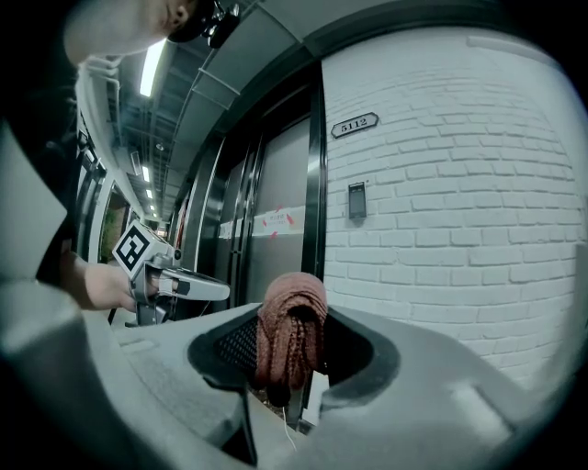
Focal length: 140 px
The number plate @ (356,124) farther than the cloth @ (290,341) by?
51.8 centimetres

Which of these is closer to the viewer: point (407,131) or point (288,355)?
point (288,355)

Which of the two, point (341,255) or point (233,255), is further from the camera?
point (233,255)

Measure how far the cloth @ (290,341) and the number plate @ (356,124) are from each other.
89.8 centimetres

In this picture, how far from the camera is point (209,182)?
204.7 centimetres

Point (279,199) is how far from the camera?
114.6 centimetres

Camera distance of point (399,261)?
42.4 centimetres

